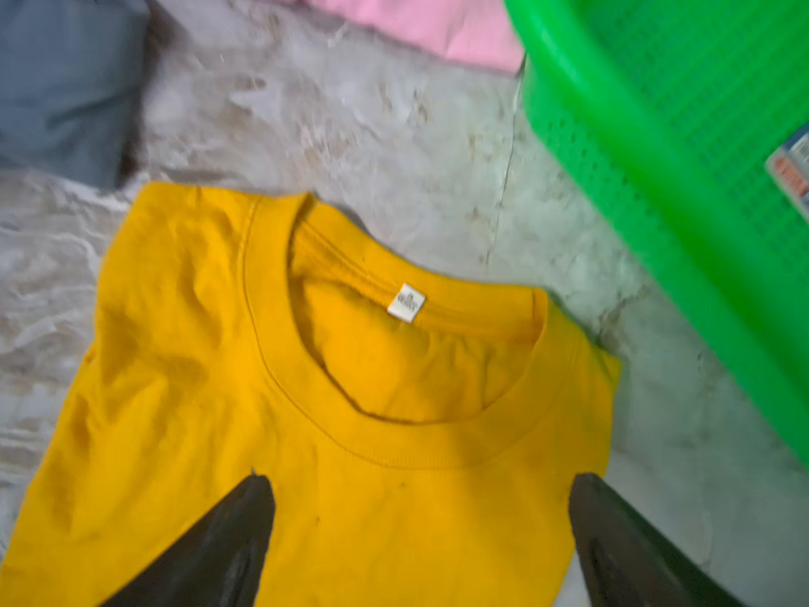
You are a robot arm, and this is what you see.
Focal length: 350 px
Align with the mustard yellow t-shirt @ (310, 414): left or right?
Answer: left
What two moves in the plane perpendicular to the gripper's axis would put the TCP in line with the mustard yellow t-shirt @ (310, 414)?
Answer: left: 6.0 centimetres; down: 4.6 centimetres
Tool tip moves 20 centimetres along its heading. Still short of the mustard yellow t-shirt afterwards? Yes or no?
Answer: no
